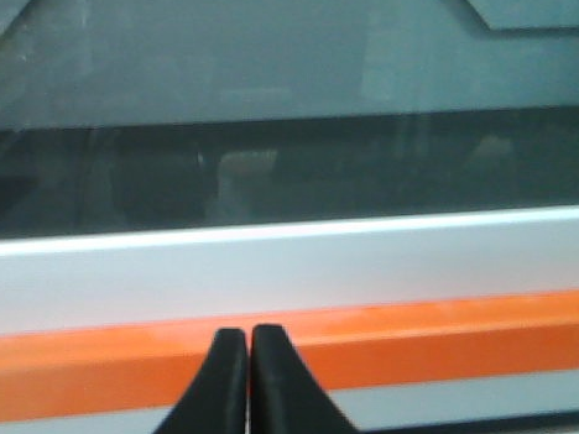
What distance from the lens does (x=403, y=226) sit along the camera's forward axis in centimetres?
23.7

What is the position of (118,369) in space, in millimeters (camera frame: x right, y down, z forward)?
(-61, 54, 215)

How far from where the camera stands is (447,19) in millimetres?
874

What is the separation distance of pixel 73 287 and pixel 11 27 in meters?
0.756

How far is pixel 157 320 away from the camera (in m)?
0.233

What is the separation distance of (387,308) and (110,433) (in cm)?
12.3

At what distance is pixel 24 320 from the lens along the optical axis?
0.223 meters

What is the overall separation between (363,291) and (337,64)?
642mm

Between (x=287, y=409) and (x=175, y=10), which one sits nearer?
(x=287, y=409)

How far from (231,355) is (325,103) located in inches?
33.55

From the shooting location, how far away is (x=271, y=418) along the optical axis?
84 millimetres

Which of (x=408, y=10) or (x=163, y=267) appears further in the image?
(x=408, y=10)

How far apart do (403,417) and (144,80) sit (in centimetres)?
68.5

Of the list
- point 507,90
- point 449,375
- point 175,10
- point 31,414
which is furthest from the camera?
point 507,90

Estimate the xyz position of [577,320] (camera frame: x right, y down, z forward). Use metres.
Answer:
(0.111, 0.040, 0.245)

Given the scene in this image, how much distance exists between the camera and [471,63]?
0.872 m

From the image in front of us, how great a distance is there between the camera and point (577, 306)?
253mm

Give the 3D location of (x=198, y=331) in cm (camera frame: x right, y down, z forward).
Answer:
(-3.4, 4.4, 22.9)

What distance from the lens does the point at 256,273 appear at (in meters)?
0.233

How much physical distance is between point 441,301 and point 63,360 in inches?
5.83

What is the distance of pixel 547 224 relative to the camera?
249 mm

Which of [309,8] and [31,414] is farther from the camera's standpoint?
[309,8]

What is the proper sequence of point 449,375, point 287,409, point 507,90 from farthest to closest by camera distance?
point 507,90 → point 449,375 → point 287,409
